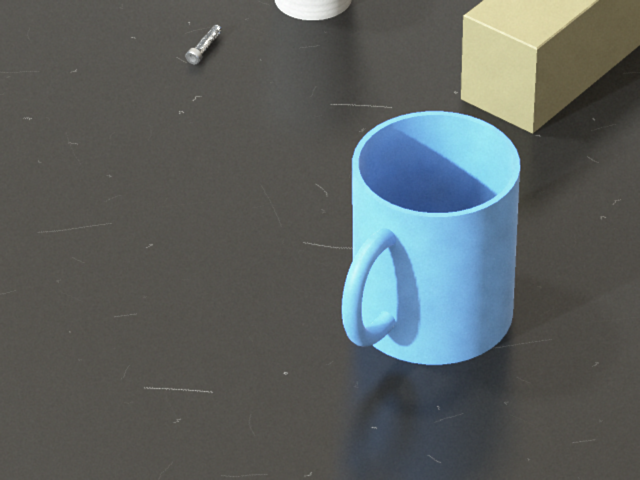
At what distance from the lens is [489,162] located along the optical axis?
145.5 cm

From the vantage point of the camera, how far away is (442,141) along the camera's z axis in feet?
4.797

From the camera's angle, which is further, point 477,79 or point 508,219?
point 477,79

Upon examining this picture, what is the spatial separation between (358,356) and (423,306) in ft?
0.174

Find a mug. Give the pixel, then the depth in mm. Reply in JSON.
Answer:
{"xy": [432, 259], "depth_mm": 1407}

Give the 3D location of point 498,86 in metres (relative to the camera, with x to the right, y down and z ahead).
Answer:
(0.103, -0.088, 1.597)

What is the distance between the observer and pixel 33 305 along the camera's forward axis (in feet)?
4.898

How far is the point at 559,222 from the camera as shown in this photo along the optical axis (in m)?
1.540

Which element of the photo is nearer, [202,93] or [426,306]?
[426,306]

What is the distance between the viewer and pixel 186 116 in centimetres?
161.6

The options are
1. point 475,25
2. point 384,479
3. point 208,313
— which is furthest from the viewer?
point 475,25

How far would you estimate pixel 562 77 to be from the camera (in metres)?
1.600

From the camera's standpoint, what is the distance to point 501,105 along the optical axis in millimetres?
1604

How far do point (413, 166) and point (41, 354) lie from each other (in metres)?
0.221

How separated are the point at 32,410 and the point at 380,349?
0.186 m

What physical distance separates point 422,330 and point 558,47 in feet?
0.741

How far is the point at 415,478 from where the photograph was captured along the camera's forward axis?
1392 mm

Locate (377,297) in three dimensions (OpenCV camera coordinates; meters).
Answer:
(0.030, 0.030, 1.440)
